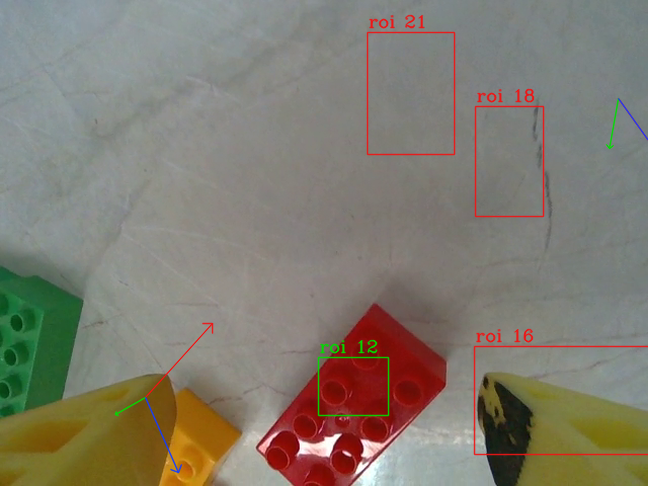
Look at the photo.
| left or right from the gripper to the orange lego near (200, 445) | Left |
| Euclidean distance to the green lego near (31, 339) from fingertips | 143 mm |
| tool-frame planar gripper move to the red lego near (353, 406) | 9 mm right and 29 mm down |
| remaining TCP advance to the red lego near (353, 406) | 22 mm |
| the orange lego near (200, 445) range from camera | 145 mm |
